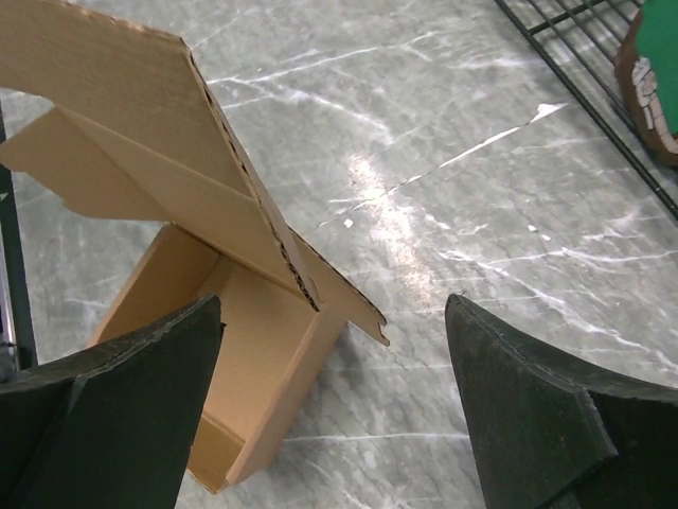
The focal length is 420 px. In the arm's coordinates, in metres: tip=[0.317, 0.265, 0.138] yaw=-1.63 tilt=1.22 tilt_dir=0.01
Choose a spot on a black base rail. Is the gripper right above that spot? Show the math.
Black base rail: pixel (549, 25)
Where the gripper would land: (375, 346)
Offset right in the image ≈ 0.134 m
Offset up in the image ≈ 0.226 m
Image right, in the arm's axes = (cos(yaw), sin(yaw)) = (cos(-1.63), sin(-1.63)) = (-0.059, -0.998)
Image up, in the arm's axes = (-sin(yaw), cos(yaw)) = (0.998, -0.059)
Move = offset right × image right + offset up × image up = 0.134 × (-0.059, -0.998) + 0.226 × (0.998, -0.059) = (0.218, -0.147) m
Target = tip + move = (0.317, 0.265) + (0.218, -0.147) = (0.535, 0.118) m
Distance to move = √(0.218² + (-0.147)²) = 0.263 m
Lined up (within 0.02 m)? 0.263 ≥ 0.02, so no
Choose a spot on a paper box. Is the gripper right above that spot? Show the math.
Paper box: pixel (135, 142)
Where the gripper would land: (375, 346)
Offset right in the image ≈ -0.061 m
Offset up in the image ≈ 0.049 m
Image right, in the arm's axes = (cos(yaw), sin(yaw)) = (cos(-1.63), sin(-1.63)) = (-0.059, -0.998)
Image up, in the arm's axes = (-sin(yaw), cos(yaw)) = (0.998, -0.059)
Move = offset right × image right + offset up × image up = -0.061 × (-0.059, -0.998) + 0.049 × (0.998, -0.059) = (0.053, 0.058) m
Target = tip + move = (0.317, 0.265) + (0.053, 0.058) = (0.370, 0.323) m
Distance to move = √(0.053² + 0.058²) = 0.079 m
Lined up (within 0.02 m)? 0.079 ≥ 0.02, so no
